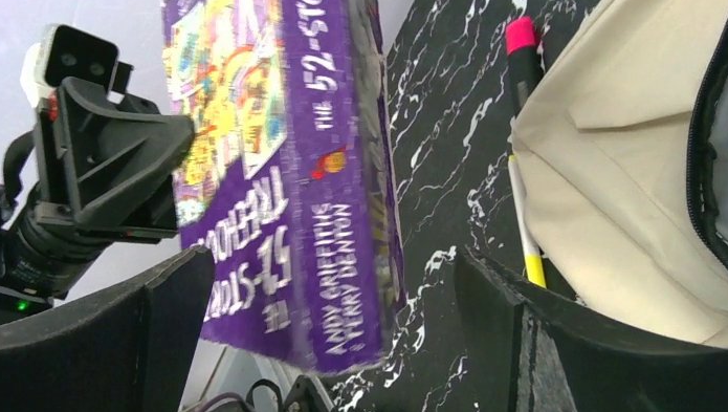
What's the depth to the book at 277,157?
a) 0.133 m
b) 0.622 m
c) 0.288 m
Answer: a) 0.133 m
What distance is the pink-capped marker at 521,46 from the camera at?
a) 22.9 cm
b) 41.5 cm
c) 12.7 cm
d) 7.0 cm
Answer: b) 41.5 cm
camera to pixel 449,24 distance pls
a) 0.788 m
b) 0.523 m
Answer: b) 0.523 m
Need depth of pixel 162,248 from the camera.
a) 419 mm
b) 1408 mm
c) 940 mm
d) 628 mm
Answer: d) 628 mm
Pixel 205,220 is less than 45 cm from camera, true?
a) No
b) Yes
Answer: b) Yes
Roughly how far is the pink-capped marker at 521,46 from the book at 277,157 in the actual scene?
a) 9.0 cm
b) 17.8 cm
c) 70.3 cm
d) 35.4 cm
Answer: d) 35.4 cm
